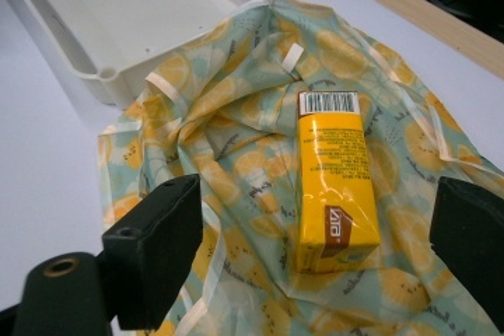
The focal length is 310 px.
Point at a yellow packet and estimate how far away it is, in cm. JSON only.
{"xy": [339, 233], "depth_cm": 15.4}
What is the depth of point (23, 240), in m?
0.214
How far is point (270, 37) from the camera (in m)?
0.259
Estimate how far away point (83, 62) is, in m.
0.293
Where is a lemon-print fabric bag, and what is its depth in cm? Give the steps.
Location: (196, 135)
Edge pixels: (101, 168), (496, 168)
Apparent size = 496 − 101 = 395 px
Physical size ≈ 28.9 cm
Depth = focal length × physical size ÷ apparent size = 310 × 28.9 ÷ 395 = 22.7 cm
